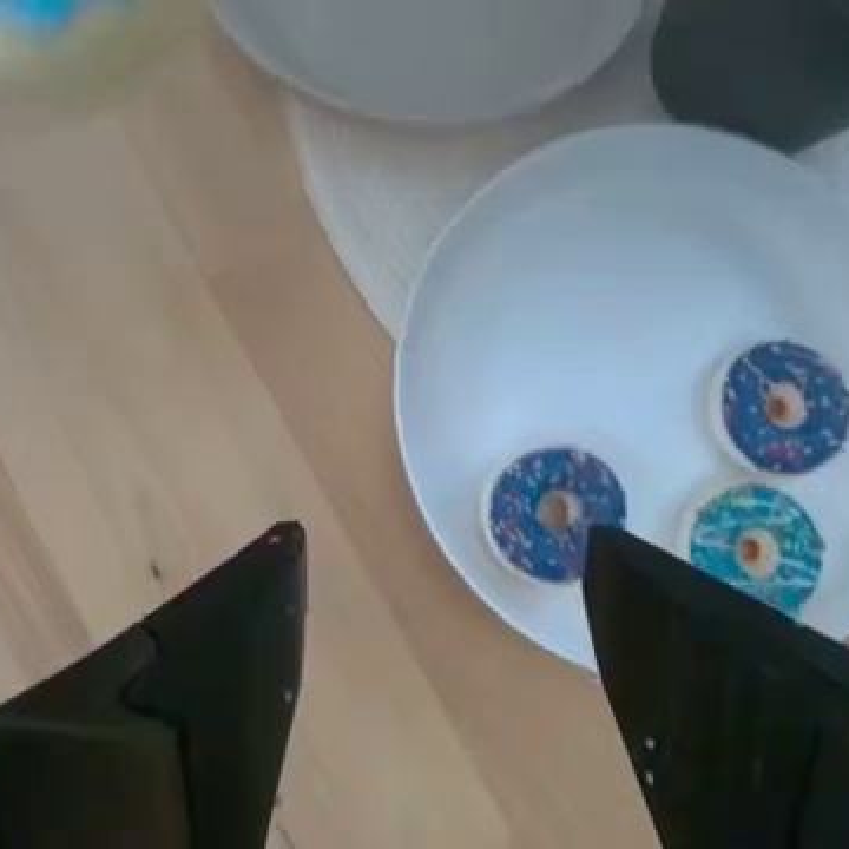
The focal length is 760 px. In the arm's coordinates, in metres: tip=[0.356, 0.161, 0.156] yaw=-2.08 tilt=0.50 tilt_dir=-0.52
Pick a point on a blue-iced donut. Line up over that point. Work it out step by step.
Blue-iced donut: pixel (555, 494)
Where the gripper would land: (415, 541)
Error right in the picture: about 0.047 m
Error up in the picture: about 0.016 m
Picture right, in the arm's axes = (cos(yaw), sin(yaw)) = (cos(-2.08), sin(-2.08)) = (-0.487, -0.873)
Picture up, in the arm's axes = (-sin(yaw), cos(yaw)) = (0.873, -0.487)
Move = error right * picture right + error up * picture up = 0.047 * (-0.487, -0.873) + 0.016 * (0.873, -0.487) = (-0.009, -0.049) m
Goal = tip + move = (0.356, 0.161) + (-0.009, -0.049) = (0.347, 0.112) m
Length of the move = sqrt((-0.009)^2 + (-0.049)^2) = 0.050 m
Already lined up (within 0.02 m)? 0.050 >= 0.02, so no
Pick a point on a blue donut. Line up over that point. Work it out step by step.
Blue donut: pixel (753, 527)
Where the gripper would land: (415, 541)
Error right in the picture: about 0.114 m
Error up in the picture: about 0.004 m
Picture right, in the arm's axes = (cos(yaw), sin(yaw)) = (cos(-2.08), sin(-2.08)) = (-0.487, -0.873)
Picture up, in the arm's axes = (-sin(yaw), cos(yaw)) = (0.873, -0.487)
Move = error right * picture right + error up * picture up = 0.114 * (-0.487, -0.873) + 0.004 * (0.873, -0.487) = (-0.052, -0.101) m
Goal = tip + move = (0.356, 0.161) + (-0.052, -0.101) = (0.304, 0.060) m
Length of the move = sqrt((-0.052)^2 + (-0.101)^2) = 0.114 m
Already lined up (within 0.02 m)? 0.114 >= 0.02, so no
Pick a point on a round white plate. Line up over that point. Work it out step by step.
Round white plate: pixel (402, 60)
Where the gripper would land: (415, 541)
Error right in the picture: about -0.004 m
Error up in the picture: about 0.183 m
Picture right, in the arm's axes = (cos(yaw), sin(yaw)) = (cos(-2.08), sin(-2.08)) = (-0.487, -0.873)
Picture up, in the arm's axes = (-sin(yaw), cos(yaw)) = (0.873, -0.487)
Move = error right * picture right + error up * picture up = -0.004 * (-0.487, -0.873) + 0.183 * (0.873, -0.487) = (0.162, -0.086) m
Goal = tip + move = (0.356, 0.161) + (0.162, -0.086) = (0.518, 0.075) m
Length of the move = sqrt(0.162^2 + (-0.086)^2) = 0.183 m
Already lined up (within 0.02 m)? 0.183 >= 0.02, so no
